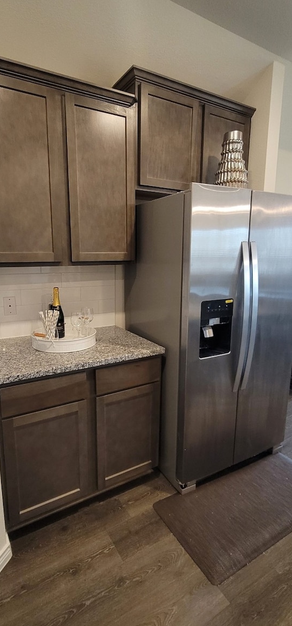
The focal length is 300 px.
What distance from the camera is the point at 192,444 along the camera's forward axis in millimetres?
1834

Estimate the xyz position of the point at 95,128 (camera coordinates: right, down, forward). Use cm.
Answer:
(-28, -102, 165)

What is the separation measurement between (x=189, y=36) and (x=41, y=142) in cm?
159

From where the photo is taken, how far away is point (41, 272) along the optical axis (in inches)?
76.8

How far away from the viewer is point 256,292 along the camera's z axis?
1793 millimetres

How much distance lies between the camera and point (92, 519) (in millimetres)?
1704

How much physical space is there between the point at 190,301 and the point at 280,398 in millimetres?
1161

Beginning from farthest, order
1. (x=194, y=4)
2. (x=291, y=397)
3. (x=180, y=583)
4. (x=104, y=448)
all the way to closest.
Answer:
(x=291, y=397) → (x=194, y=4) → (x=104, y=448) → (x=180, y=583)

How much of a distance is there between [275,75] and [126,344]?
2378 mm

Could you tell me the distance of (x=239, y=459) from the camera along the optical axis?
212cm

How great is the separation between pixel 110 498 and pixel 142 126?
2269 millimetres

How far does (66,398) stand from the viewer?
1.54 m

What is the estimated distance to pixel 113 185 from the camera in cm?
176

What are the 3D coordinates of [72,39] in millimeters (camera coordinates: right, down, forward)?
(-458, -1694, 1841)

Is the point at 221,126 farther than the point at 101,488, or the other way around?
the point at 221,126

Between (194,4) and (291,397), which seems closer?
(194,4)

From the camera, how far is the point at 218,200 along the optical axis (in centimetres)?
156

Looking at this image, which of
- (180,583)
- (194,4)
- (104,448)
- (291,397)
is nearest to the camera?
(180,583)

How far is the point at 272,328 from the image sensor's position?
1984 mm

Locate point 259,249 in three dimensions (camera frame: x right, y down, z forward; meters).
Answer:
(0.66, -0.37, 1.79)

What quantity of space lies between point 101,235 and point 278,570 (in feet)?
6.32

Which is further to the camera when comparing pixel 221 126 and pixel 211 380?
pixel 221 126

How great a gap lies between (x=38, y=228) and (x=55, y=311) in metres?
0.47
